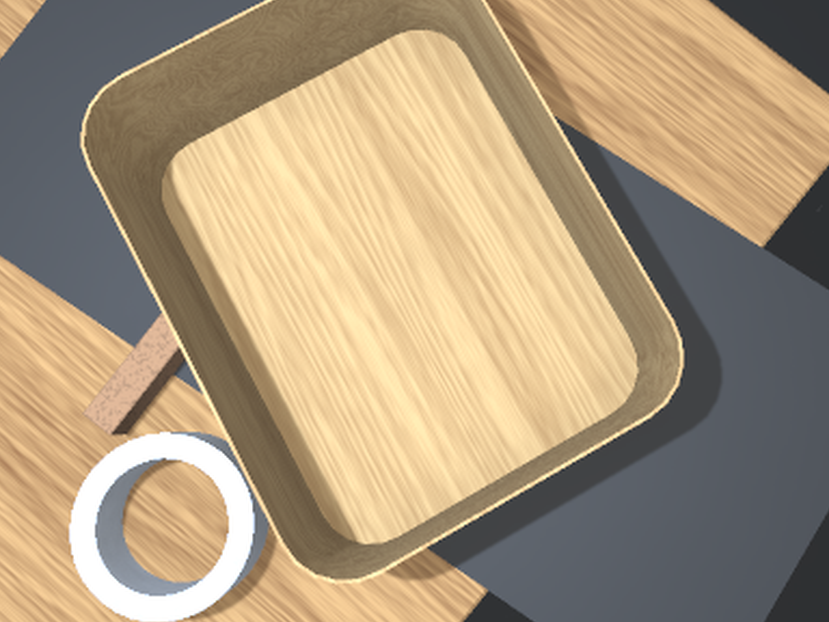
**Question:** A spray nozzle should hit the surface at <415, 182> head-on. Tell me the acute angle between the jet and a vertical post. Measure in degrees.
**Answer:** 0

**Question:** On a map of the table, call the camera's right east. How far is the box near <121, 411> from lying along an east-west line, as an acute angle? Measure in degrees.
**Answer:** 53

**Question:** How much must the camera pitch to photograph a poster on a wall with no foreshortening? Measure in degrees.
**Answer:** 84

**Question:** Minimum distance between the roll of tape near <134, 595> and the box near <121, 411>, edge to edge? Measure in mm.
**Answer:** 11

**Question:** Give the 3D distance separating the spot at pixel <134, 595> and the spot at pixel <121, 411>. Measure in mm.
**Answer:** 105

